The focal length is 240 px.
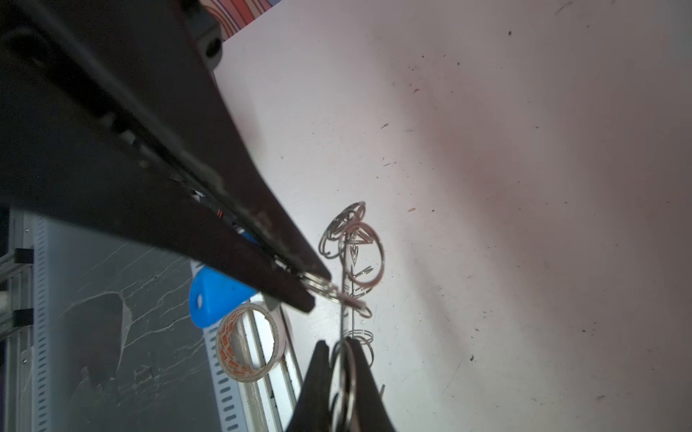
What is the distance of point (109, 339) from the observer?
404 millimetres

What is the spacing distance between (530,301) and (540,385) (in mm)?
77

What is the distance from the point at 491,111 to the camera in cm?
31.4

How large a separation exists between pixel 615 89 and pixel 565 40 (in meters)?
0.082

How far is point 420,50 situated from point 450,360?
393 millimetres

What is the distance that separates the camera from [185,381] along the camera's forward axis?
35.1cm

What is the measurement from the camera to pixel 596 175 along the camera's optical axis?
269mm

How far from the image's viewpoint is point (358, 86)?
14.78 inches

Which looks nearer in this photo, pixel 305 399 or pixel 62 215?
pixel 62 215

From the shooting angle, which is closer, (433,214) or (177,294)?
(433,214)

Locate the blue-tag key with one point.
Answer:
(217,296)

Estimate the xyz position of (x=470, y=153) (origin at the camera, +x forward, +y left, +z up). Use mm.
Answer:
(311, -178, 75)

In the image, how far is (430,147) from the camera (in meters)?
0.327

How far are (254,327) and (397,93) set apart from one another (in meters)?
0.378

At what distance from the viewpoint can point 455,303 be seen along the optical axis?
0.283m

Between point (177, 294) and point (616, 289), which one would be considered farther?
point (177, 294)

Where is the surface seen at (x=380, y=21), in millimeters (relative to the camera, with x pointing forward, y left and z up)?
(387, -78, 292)

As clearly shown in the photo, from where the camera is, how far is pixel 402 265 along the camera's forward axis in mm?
308
